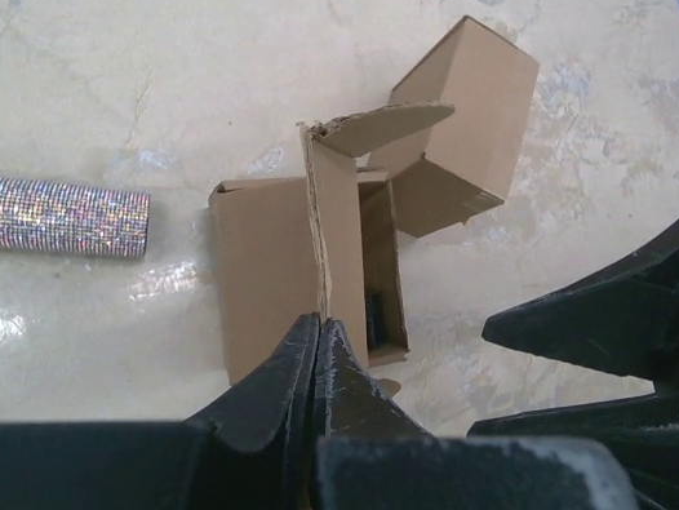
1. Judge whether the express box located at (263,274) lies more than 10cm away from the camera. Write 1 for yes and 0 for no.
1
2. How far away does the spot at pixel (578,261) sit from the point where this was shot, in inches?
About 17.4in.
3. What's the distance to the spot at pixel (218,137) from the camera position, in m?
0.350m.
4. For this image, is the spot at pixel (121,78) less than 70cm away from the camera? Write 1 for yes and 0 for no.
1
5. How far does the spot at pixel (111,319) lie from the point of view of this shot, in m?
0.307m, roughly.
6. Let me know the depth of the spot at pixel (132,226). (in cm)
The spot at pixel (132,226) sits about 28.6cm away.
